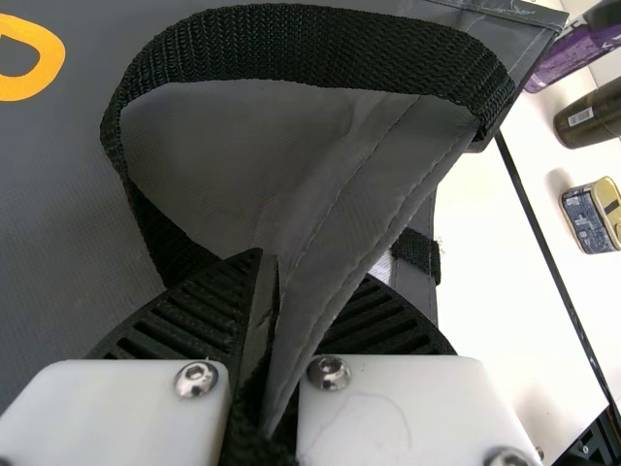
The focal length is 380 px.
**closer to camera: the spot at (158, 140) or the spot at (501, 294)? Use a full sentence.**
Between the spot at (158, 140) and the spot at (501, 294), the lens is nearest to the spot at (158, 140).

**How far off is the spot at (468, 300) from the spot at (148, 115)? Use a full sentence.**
distance from the spot at (148, 115) to the spot at (468, 300) is roughly 14 inches

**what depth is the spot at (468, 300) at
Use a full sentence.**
In this image, the depth of the spot at (468, 300) is roughly 16 inches.

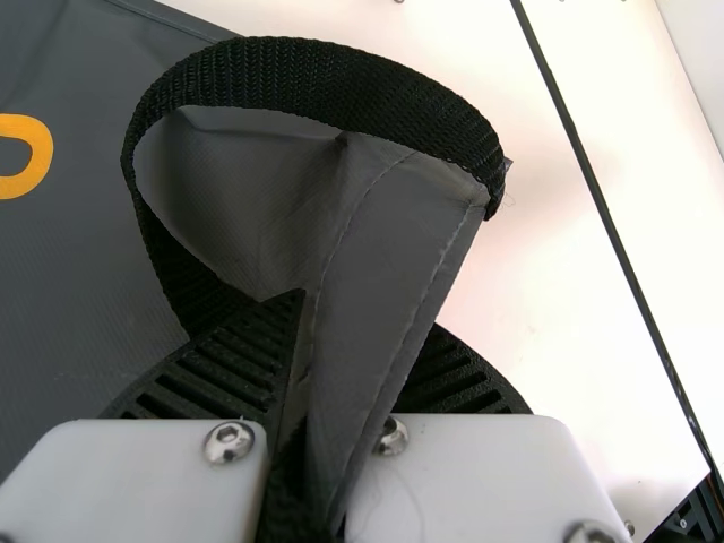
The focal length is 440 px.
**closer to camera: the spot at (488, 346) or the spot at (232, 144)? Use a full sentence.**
Between the spot at (488, 346) and the spot at (232, 144), the lens is nearest to the spot at (232, 144).

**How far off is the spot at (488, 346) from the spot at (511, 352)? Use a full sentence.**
distance from the spot at (511, 352) to the spot at (488, 346) is roughly 1 inch

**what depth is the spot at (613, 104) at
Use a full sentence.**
In this image, the depth of the spot at (613, 104) is roughly 21 inches.

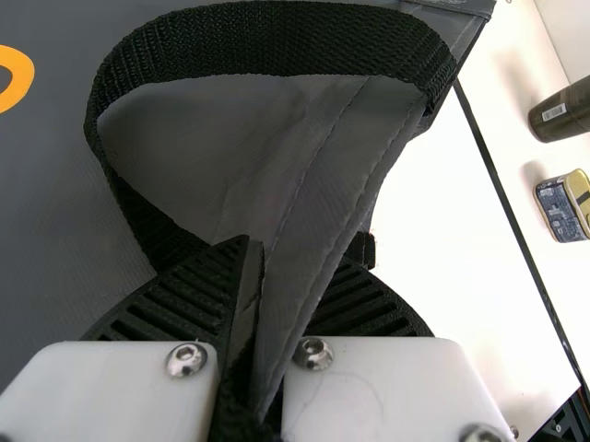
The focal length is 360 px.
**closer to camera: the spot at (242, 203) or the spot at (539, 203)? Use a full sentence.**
Between the spot at (242, 203) and the spot at (539, 203), the lens is nearest to the spot at (242, 203).

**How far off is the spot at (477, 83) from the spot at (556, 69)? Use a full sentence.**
distance from the spot at (556, 69) to the spot at (477, 83) is roughly 9 inches

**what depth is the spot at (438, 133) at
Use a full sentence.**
In this image, the depth of the spot at (438, 133) is roughly 18 inches.

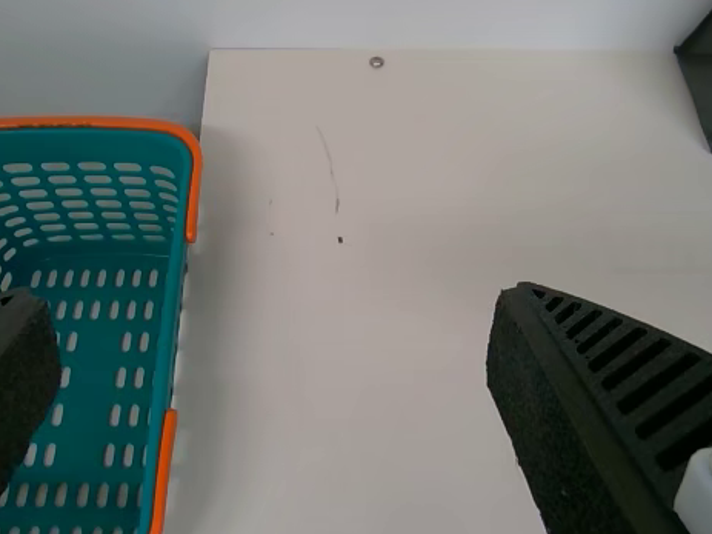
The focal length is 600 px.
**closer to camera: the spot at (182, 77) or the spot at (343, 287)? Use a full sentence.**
Between the spot at (182, 77) and the spot at (343, 287), the lens is nearest to the spot at (343, 287).

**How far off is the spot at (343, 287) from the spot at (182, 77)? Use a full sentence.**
distance from the spot at (182, 77) to the spot at (343, 287) is roughly 13 inches

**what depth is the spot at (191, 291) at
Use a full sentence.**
In this image, the depth of the spot at (191, 291) is roughly 19 inches.

